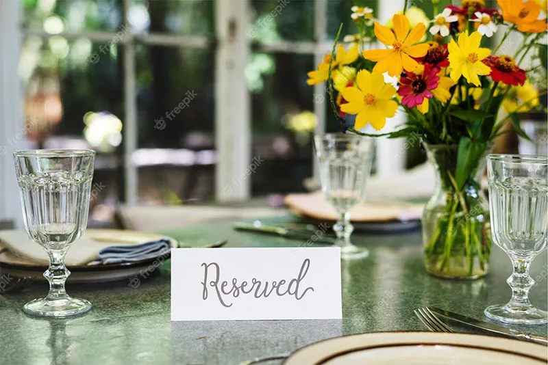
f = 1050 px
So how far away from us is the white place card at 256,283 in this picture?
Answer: Roughly 101 cm.
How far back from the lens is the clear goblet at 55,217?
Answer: It's about 102 cm away.
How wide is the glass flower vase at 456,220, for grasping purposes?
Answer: That'd be about 8 cm.
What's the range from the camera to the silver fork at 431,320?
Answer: Somewhere near 99 cm.
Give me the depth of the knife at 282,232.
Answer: Close to 144 cm.
